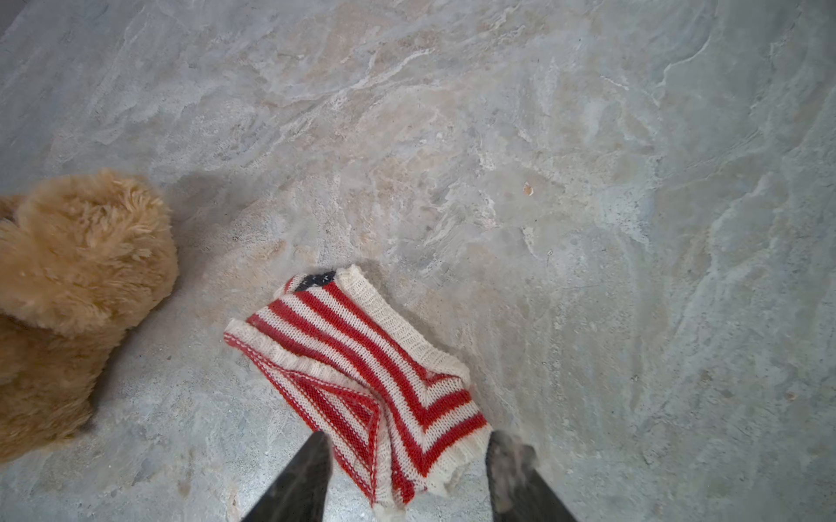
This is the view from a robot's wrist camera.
How should the jaws travel relative to themselves to get to the teddy bear at column 88, row 252? (in cm) 21.0 cm left, 1.5 cm up, 12.7 cm forward
Sideways move to line up with the red-and-white striped knitted sweater at column 352, row 366, please. (in cm) 3.4 cm left
Moving forward 20 cm along where it's aimed, does the hand stay short of the red-and-white striped knitted sweater at column 352, row 366? Answer yes or no. No
